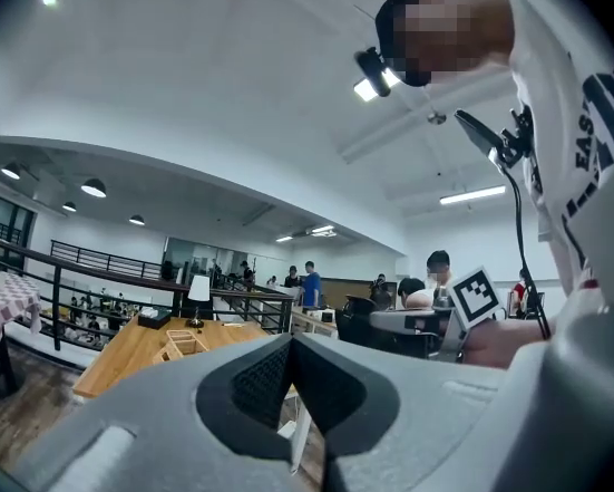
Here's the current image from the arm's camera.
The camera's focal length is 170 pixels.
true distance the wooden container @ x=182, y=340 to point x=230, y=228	6.11 metres
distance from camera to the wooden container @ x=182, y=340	0.63 metres
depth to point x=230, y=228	6.14 metres
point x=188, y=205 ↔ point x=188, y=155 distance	4.95 metres
